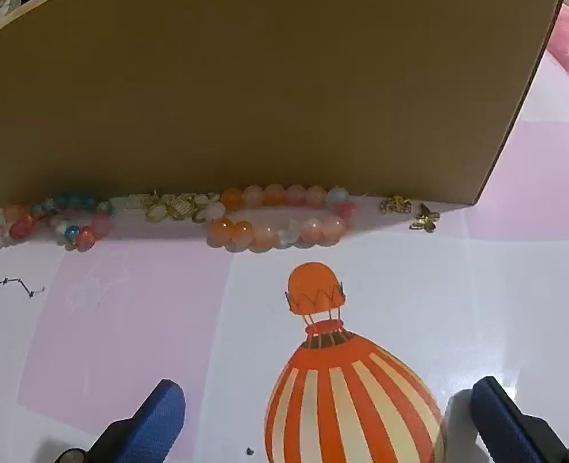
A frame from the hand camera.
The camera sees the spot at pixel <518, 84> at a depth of 93 mm.
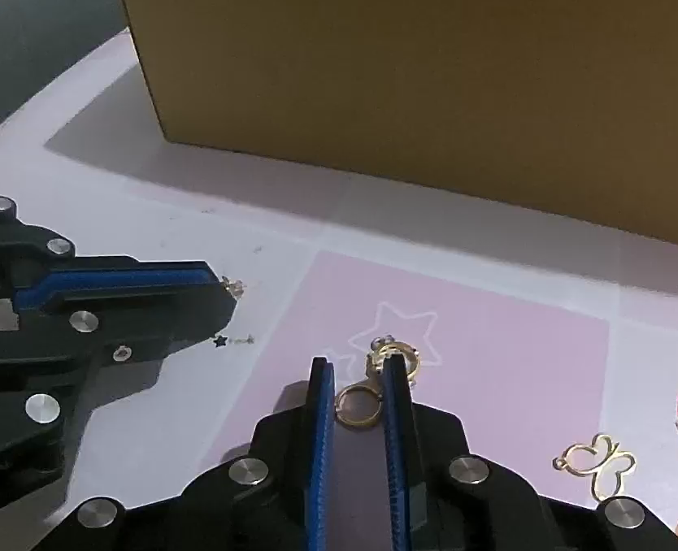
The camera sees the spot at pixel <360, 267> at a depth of 164 mm.
